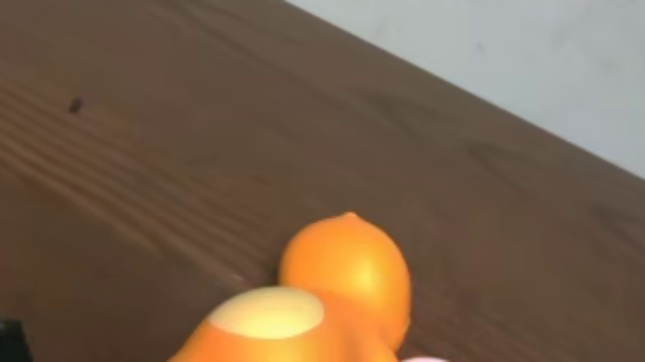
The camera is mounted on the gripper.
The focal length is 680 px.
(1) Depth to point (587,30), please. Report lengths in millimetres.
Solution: approx. 562 millimetres
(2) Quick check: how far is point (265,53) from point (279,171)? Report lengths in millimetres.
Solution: approx. 147 millimetres
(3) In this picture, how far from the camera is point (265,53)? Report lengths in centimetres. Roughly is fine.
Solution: approx. 53 centimetres
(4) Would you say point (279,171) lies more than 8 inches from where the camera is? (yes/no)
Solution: yes
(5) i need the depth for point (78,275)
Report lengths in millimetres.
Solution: approx. 307 millimetres
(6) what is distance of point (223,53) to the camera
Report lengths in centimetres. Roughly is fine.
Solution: approx. 51 centimetres
